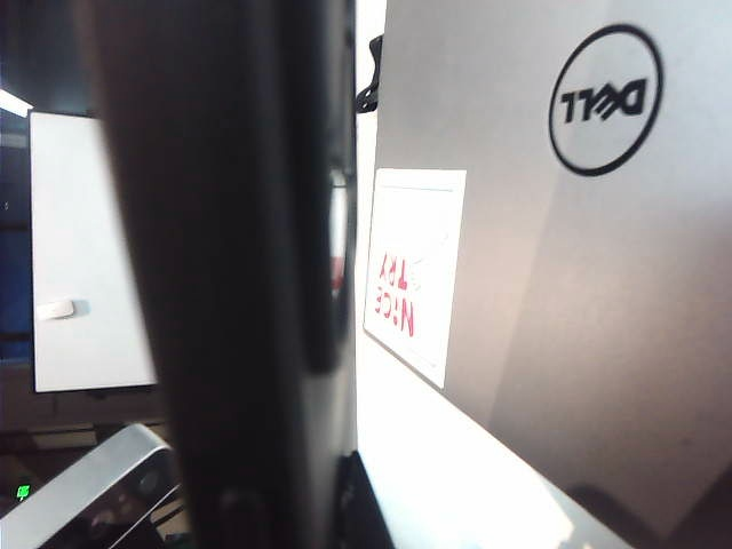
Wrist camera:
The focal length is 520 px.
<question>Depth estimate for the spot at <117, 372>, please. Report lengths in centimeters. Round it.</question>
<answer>249 centimeters</answer>
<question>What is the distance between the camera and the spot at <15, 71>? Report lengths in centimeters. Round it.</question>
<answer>294 centimeters</answer>
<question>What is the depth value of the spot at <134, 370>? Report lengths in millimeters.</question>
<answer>2504 millimeters</answer>
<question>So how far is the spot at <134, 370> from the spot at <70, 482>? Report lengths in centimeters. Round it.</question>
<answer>258 centimeters</answer>
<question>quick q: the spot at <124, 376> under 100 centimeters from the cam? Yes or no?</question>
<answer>no</answer>
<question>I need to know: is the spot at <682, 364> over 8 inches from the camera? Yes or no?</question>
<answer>no</answer>
